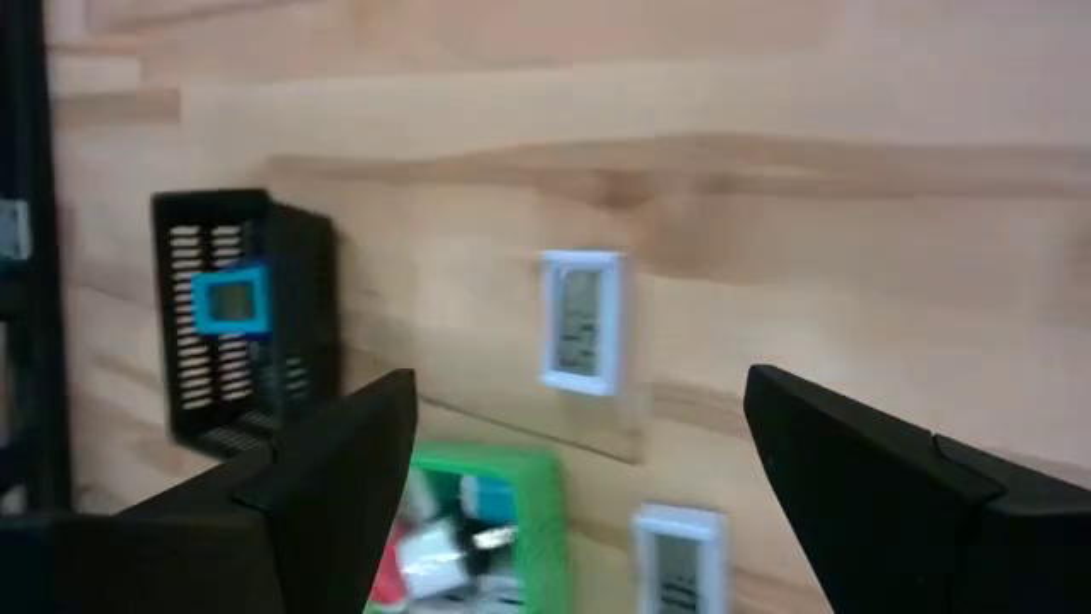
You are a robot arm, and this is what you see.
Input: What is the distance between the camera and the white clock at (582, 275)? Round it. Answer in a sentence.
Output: From the viewpoint of this photo, the white clock at (582, 275) is 0.25 m away.
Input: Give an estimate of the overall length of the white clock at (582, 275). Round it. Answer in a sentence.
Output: The overall length of the white clock at (582, 275) works out to 0.06 m.
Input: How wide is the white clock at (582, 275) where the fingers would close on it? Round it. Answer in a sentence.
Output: In reality, the white clock at (582, 275) is 0.04 m wide.
